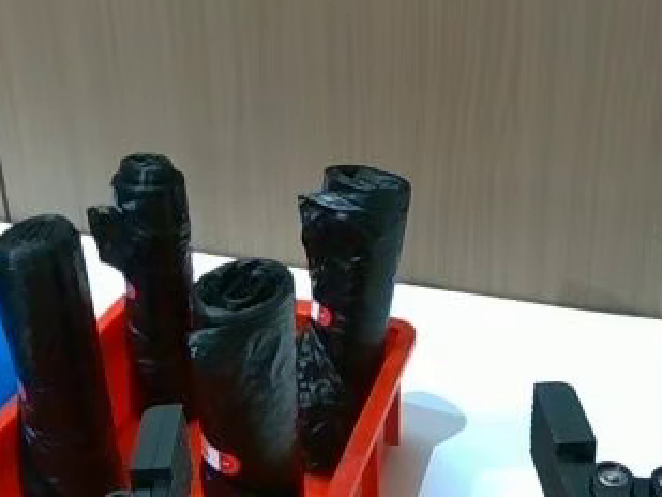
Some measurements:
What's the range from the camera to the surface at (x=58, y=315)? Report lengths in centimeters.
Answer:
37.8 cm
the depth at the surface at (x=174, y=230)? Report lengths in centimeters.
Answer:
46.0 cm
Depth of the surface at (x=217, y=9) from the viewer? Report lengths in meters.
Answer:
0.614 m
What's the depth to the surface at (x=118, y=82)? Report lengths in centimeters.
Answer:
66.9 cm
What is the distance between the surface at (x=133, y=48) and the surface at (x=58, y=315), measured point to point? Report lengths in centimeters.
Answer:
33.2 cm
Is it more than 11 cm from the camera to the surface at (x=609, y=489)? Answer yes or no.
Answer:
yes
